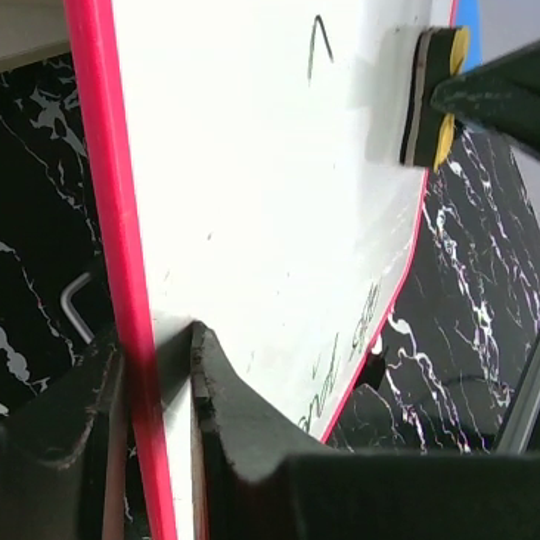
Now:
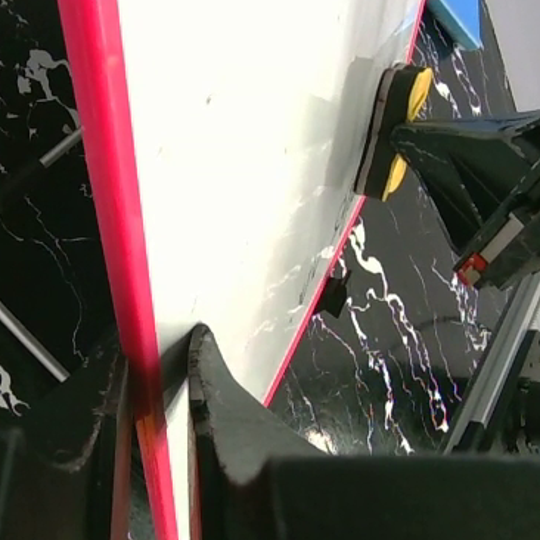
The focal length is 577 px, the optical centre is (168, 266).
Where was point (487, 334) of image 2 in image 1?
[510, 391]
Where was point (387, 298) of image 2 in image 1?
[416, 357]
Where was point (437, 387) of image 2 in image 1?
[466, 440]
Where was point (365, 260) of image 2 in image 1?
[395, 322]
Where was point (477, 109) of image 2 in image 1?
[487, 185]
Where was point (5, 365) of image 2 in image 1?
hidden
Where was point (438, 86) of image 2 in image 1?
[452, 164]
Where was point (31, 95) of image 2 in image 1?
hidden
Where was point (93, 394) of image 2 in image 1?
on the gripper
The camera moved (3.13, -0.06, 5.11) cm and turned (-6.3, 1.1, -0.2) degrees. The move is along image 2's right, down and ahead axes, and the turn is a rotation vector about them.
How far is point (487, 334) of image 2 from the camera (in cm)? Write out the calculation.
In image 1: (510, 391)
Lens distortion: small
With the camera's turn undone = (510, 391) rotated by (6.3, -1.1, 0.2) degrees = (489, 326)
Disparity in y = 326 − 334 = -8 px, too small to triangulate
Depth ≈ 55.6 cm
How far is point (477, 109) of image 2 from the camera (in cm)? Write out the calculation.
In image 1: (487, 185)
Lens distortion: small
With the camera's turn undone = (487, 185) rotated by (6.3, -1.1, 0.2) degrees = (480, 121)
Disparity in y = 121 − 109 = 12 px
Pixels from centre = 121 − 266 = -145 px
Depth = (focal length × move down − pixels from centre × move ahead) ÷ disparity = (577 × (-0.06) − (-145) × 5.11) ÷ 12 = (-34.62 − (-740.95)) ÷ 12 = 706.33 ÷ 12 = 58.9 cm
